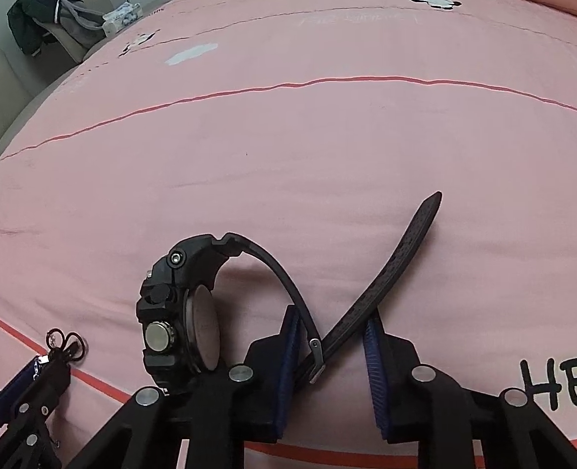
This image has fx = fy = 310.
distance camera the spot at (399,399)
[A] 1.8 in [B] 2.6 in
B
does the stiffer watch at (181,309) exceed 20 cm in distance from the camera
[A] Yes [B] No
B
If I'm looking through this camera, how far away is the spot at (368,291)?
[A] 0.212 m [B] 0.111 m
B
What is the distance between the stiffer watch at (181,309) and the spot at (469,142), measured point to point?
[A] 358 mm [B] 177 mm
B
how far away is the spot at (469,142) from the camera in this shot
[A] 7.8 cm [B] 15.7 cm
B
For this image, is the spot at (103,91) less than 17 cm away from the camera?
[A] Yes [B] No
B
